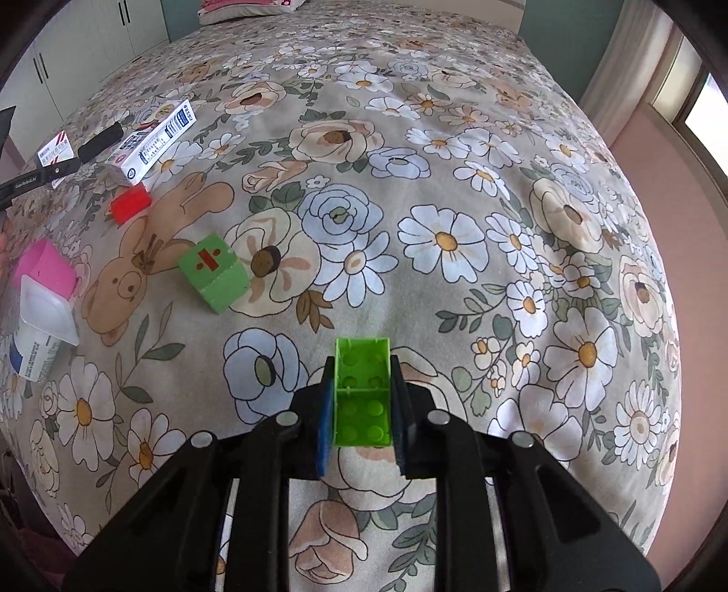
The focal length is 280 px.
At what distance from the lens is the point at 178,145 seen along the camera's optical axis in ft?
0.762

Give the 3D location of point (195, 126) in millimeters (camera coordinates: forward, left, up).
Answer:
(246, 199, 207)

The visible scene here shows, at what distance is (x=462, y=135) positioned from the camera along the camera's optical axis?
24.1cm

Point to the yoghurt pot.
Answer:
(39,328)

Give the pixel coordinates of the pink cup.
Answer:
[42,272]

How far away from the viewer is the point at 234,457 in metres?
0.061

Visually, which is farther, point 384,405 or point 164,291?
point 164,291

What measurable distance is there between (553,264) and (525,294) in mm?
46

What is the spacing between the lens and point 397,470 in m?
0.122

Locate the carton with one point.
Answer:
(152, 140)

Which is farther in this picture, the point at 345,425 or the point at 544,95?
the point at 544,95

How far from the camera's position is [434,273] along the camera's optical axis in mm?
167

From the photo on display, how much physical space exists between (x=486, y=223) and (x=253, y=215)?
168 millimetres

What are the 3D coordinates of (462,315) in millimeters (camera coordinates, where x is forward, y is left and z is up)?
(159, -61, -10)

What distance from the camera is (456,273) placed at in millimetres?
168

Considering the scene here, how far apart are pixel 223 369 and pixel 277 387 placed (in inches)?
1.28

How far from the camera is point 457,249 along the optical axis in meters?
0.176

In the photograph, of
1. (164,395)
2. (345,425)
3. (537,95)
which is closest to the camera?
(345,425)

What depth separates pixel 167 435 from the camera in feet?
0.372

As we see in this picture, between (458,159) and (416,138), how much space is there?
0.045 meters
